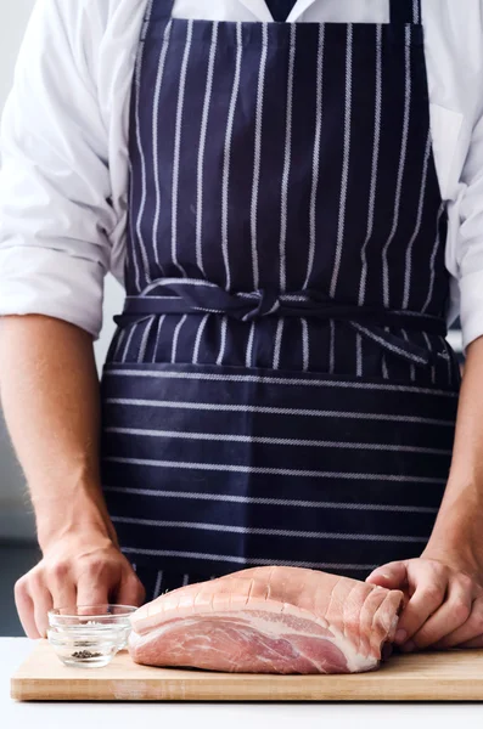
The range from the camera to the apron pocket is 1.98 metres.
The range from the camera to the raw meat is 1.61 metres.
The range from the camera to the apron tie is 2.01 metres.
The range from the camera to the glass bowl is 1.61 metres.
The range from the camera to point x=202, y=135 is 2.04 metres.
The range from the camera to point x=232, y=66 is 2.04 metres.
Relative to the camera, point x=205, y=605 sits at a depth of 1.62 metres.
